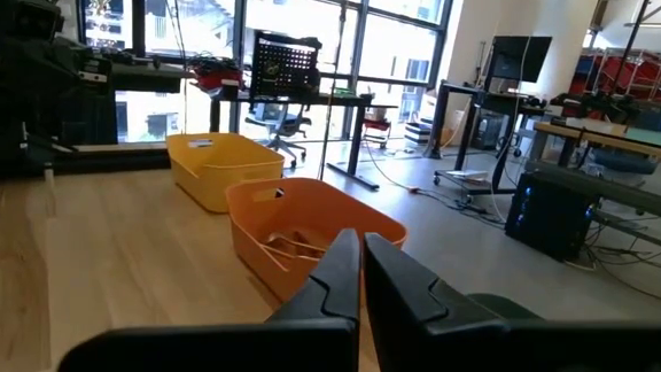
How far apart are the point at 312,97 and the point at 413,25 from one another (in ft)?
9.675

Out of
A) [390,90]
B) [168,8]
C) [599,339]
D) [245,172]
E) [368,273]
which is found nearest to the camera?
[599,339]

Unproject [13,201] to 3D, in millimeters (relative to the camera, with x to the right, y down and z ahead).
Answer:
(-443, 22, 517)

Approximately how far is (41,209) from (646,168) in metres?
4.656

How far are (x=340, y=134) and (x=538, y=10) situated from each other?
324.3 cm

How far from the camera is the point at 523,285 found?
214.9cm

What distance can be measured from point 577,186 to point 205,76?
261.9cm

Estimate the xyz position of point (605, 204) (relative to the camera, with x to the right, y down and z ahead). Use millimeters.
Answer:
(2205, 152, 2924)

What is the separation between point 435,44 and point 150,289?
5492 mm

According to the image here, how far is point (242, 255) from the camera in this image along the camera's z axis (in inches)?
17.52

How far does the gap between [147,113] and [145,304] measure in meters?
3.445

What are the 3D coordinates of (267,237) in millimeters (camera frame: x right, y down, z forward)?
(-84, 69, 501)

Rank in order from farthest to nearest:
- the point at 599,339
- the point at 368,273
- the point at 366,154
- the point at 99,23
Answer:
the point at 366,154 → the point at 99,23 → the point at 368,273 → the point at 599,339

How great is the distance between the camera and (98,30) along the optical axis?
9.320 feet

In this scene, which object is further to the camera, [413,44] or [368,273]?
[413,44]

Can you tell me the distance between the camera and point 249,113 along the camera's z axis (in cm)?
359.0

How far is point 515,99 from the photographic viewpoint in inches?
119.85

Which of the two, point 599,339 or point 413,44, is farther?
point 413,44

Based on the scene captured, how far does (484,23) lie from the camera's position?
5.219 meters

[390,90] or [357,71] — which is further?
[390,90]

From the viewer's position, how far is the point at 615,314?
6.473ft

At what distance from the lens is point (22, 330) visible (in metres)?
0.309

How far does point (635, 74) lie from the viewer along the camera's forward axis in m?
5.003
